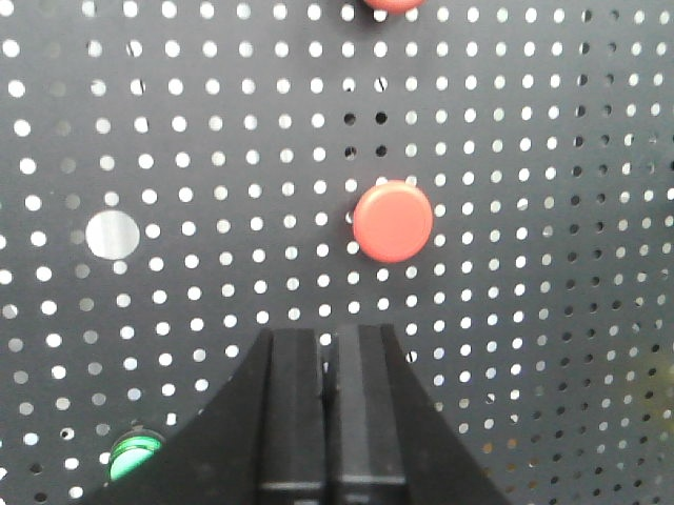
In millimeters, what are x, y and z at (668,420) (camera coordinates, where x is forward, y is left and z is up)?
(342, -225, -125)

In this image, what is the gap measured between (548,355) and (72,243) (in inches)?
10.38

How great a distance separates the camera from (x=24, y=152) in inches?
8.80

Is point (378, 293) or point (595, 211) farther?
point (595, 211)

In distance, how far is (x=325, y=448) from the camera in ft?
0.26

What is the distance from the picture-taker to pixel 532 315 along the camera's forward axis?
0.30 meters

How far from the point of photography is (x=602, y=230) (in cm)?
30.0

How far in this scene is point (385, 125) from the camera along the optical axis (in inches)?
10.11

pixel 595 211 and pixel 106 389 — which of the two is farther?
pixel 595 211

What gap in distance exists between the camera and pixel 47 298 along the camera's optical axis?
23.6cm

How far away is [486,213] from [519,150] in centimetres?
3.7

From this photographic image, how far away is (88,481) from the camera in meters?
0.26

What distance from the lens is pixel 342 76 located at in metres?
0.25

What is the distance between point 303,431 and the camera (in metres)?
0.08

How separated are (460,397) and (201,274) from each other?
0.532 feet

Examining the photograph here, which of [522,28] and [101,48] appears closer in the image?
[101,48]

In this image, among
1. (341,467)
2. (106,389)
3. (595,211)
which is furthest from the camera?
(595,211)

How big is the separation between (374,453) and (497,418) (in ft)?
0.86

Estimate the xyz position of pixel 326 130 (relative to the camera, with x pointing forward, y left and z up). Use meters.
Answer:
(0.250, -0.001, 0.048)

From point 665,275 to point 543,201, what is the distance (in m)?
0.10

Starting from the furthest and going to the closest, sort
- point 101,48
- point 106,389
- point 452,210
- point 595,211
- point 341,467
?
point 595,211 > point 452,210 > point 106,389 > point 101,48 > point 341,467

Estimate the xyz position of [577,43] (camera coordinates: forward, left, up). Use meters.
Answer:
(0.271, -0.131, 0.097)

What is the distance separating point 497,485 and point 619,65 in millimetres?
251
